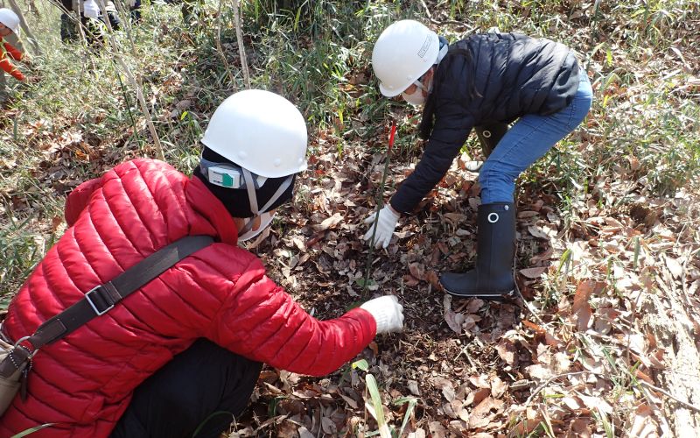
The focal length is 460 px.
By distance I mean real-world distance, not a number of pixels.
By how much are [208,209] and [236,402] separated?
91 centimetres

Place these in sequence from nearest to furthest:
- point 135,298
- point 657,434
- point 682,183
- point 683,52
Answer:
point 135,298 < point 657,434 < point 682,183 < point 683,52

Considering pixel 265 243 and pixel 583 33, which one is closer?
pixel 265 243

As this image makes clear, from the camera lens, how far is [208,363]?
1.91 meters

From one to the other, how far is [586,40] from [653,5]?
0.64 meters

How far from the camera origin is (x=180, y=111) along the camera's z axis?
13.7ft

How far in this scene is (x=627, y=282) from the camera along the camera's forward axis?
2570 mm

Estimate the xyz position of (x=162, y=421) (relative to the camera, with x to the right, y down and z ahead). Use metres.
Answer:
(-0.74, 0.80, 1.83)

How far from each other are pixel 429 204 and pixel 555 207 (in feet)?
2.69

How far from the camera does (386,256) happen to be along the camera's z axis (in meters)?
2.96

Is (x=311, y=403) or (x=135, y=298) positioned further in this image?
(x=311, y=403)

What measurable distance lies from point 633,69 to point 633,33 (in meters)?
0.48

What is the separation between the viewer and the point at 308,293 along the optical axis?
2.87 m

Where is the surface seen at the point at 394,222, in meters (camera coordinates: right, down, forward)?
(0.27, 0.02, 2.86)

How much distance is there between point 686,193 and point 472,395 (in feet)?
6.46

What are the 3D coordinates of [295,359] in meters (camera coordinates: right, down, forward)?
(-0.22, 0.56, 1.86)

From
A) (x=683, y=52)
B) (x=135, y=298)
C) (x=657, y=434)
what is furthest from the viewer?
(x=683, y=52)

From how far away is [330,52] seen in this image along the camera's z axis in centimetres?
406

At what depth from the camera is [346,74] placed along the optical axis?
402 centimetres

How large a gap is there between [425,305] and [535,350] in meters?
0.63

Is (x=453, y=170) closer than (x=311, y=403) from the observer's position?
No

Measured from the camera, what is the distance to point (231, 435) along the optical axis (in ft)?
7.26

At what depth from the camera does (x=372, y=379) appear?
5.87ft
